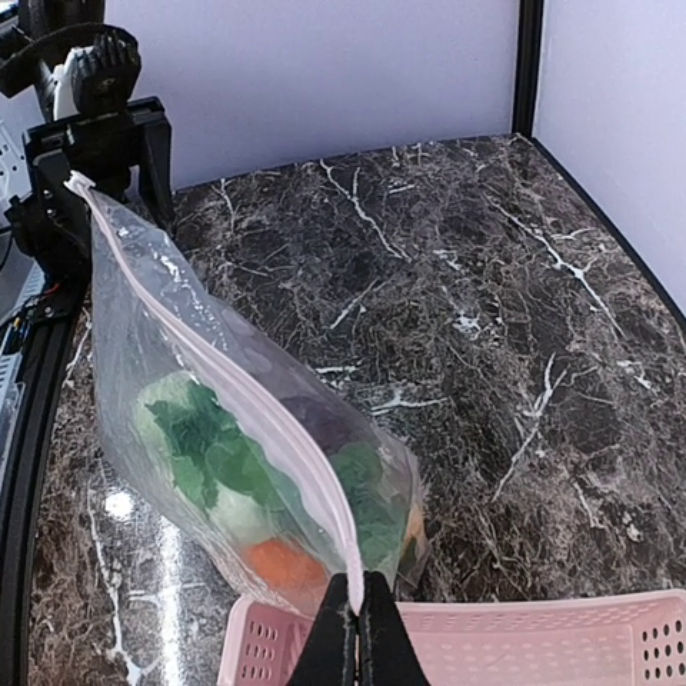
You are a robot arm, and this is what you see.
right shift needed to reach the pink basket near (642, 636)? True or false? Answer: True.
